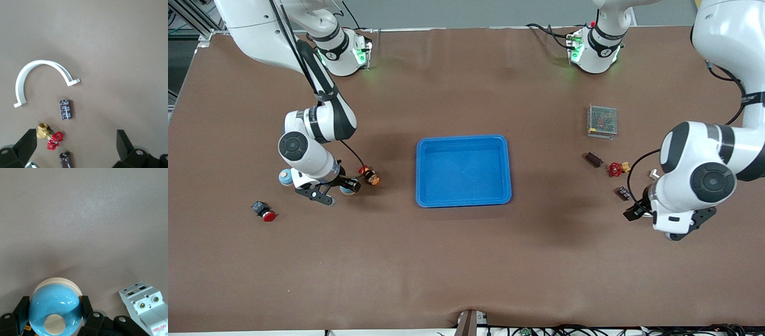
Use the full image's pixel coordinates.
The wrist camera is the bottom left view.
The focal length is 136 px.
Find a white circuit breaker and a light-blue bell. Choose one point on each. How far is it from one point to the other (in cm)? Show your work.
White circuit breaker: pixel (147, 308), depth ≈ 16.0 cm
Light-blue bell: pixel (53, 304), depth ≈ 12.7 cm
Gap across the image ≈ 11.0 cm
Depth gap = 16.0 - 12.7 = 3.3 cm
Total distance = √(gap across the image² + depth gap²) = √(11.0² + 3.3²) = 11.5 cm
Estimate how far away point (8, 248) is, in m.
0.190
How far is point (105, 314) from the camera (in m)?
0.205
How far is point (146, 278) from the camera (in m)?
0.201
